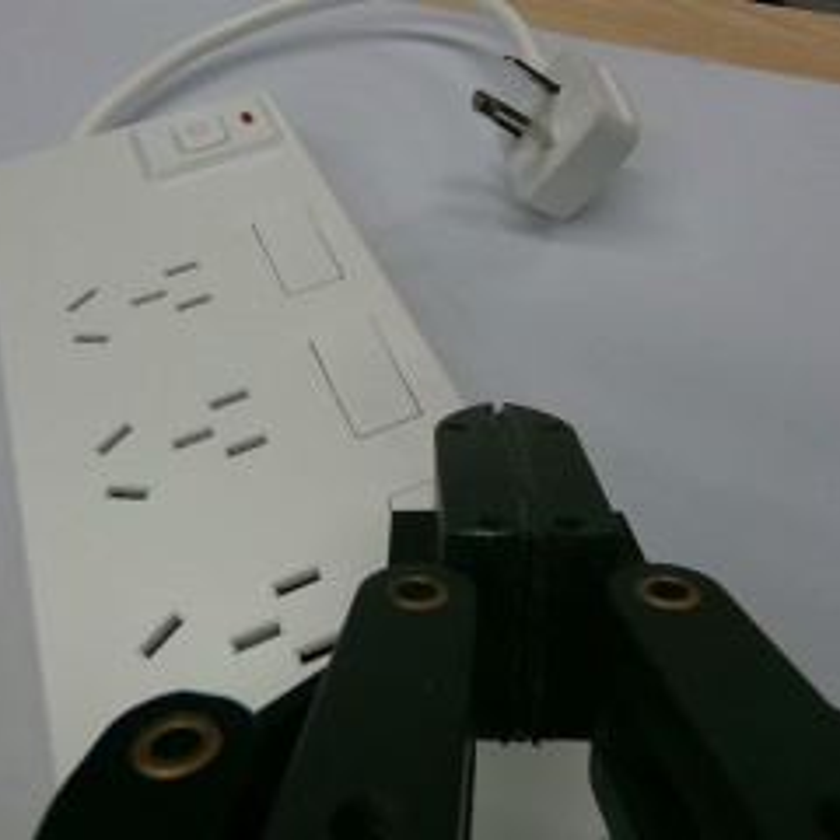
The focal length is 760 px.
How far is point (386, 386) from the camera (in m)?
0.151
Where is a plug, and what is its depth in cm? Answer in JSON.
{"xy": [575, 131], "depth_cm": 19.7}
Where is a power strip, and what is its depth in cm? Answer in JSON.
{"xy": [229, 393], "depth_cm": 15.3}
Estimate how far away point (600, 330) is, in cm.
19.1
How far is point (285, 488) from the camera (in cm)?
13.8
